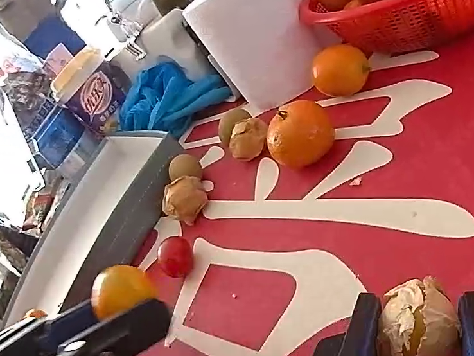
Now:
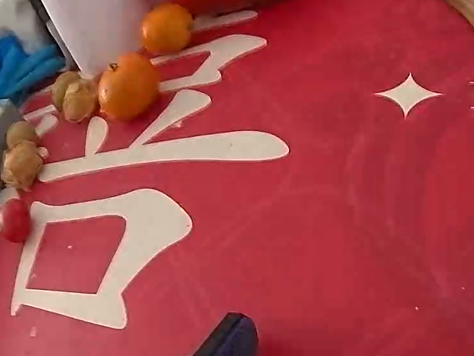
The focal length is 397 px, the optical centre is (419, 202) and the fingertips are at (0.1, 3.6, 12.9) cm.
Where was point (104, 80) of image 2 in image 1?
[273, 126]
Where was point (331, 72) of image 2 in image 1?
out of view
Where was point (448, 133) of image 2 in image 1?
out of view
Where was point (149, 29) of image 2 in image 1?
[320, 71]
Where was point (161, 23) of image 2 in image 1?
[333, 65]
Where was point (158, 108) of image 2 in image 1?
[334, 159]
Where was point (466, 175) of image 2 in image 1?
out of view
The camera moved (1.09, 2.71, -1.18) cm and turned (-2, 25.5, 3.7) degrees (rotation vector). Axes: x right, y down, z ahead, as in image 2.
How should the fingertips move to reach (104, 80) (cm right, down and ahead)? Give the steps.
Same point in image 1: (273, 126)
Lens distortion: too large to triangulate
Estimated depth: about 15.5 cm
Right of the camera: about -16.9 cm
Down from the camera: about -6.5 cm
Offset = (right, down, depth) - fingertips = (-16.9, -6.5, 15.5) - (0.1, 3.6, 12.9) = (-17.0, -10.1, 2.6) cm
Between the fingers? no
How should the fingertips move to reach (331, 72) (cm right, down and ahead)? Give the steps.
Same point in image 1: out of view, so can't triangulate
Estimated depth: about 18.3 cm
Right of the camera: about -4.3 cm
Down from the camera: about -6.3 cm
Offset = (right, down, depth) - fingertips = (-4.3, -6.3, 18.3) - (0.1, 3.6, 12.9) = (-4.4, -9.9, 5.4) cm
Between the fingers? no
